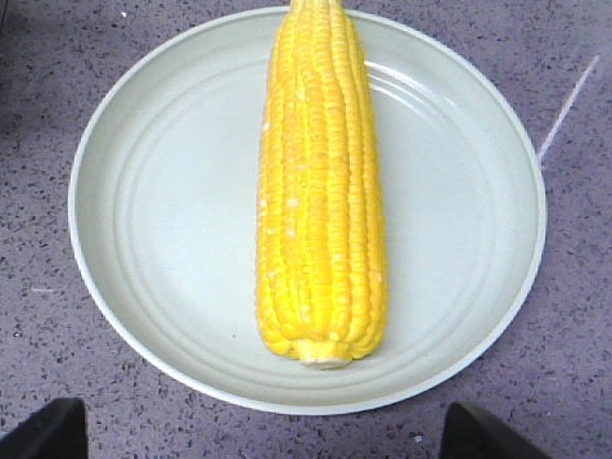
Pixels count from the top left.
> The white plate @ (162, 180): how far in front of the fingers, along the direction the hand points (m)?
0.183 metres.
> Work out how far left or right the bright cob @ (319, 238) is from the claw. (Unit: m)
0.019 metres to the right.
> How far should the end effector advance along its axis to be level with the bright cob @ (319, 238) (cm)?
11.8 centimetres.
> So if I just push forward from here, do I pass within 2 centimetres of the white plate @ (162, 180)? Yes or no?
No.
